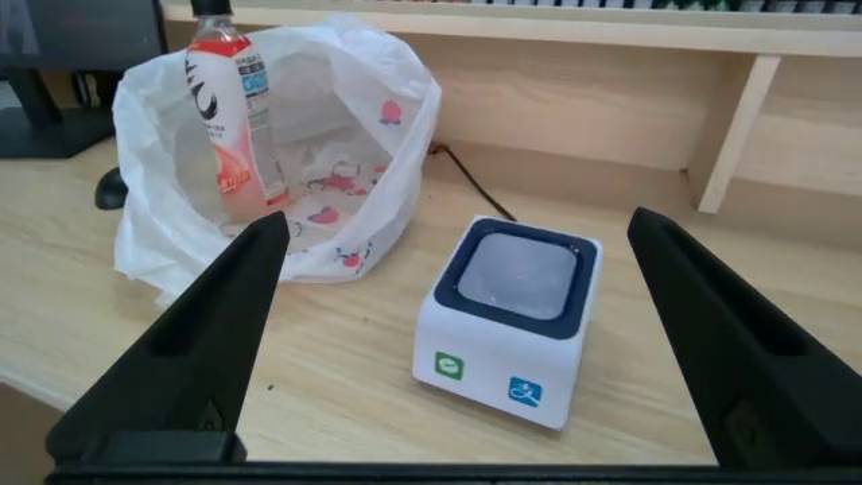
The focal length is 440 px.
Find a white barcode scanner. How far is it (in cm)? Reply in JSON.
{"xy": [512, 324], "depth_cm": 25.6}
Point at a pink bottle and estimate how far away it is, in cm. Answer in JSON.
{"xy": [241, 128], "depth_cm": 40.6}
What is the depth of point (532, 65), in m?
0.556
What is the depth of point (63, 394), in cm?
30.6
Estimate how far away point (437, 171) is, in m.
0.562
